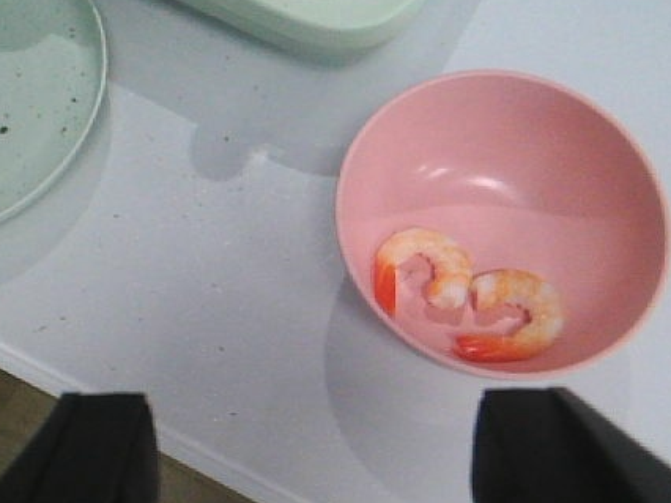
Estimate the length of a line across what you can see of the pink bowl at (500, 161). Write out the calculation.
Actual size ≈ 13.4 cm
Opposite edges: (337, 224), (668, 224)
Apparent size = 668 - 337 = 331 px
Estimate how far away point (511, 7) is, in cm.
42.2
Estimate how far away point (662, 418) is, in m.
0.34
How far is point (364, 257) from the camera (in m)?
0.34
